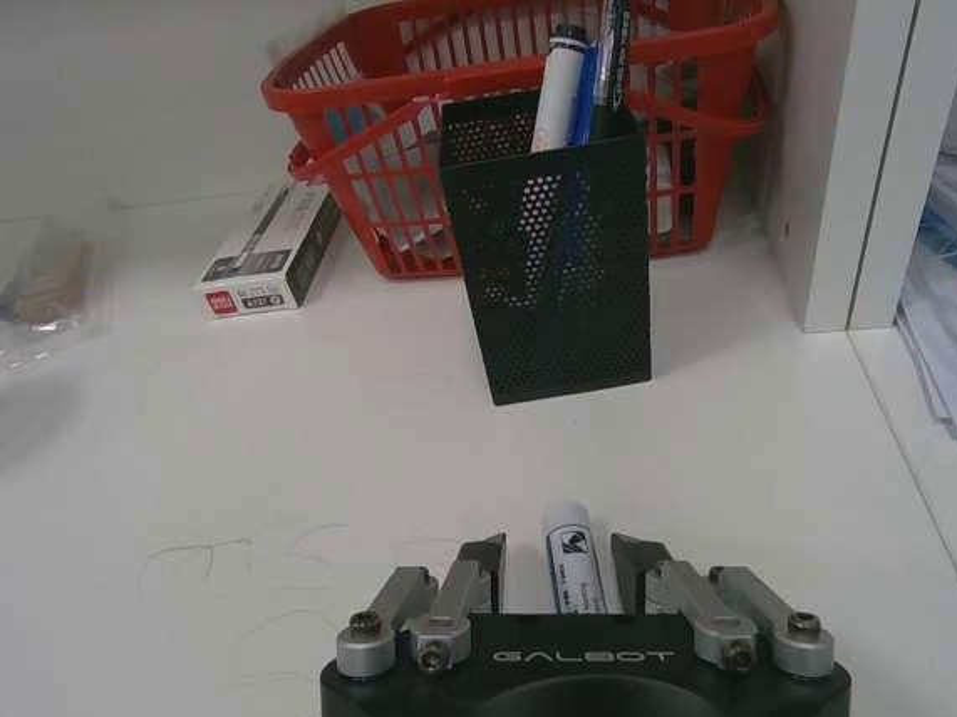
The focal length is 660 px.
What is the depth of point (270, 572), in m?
0.25
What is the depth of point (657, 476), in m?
0.25
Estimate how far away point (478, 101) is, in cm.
27.4
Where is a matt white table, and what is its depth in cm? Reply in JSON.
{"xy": [203, 501], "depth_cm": 27.9}
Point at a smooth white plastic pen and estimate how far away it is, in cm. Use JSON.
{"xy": [572, 560], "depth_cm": 21.1}
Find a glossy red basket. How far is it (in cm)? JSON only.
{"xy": [419, 116], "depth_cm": 29.7}
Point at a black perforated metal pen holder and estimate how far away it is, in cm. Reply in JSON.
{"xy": [558, 253], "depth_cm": 24.8}
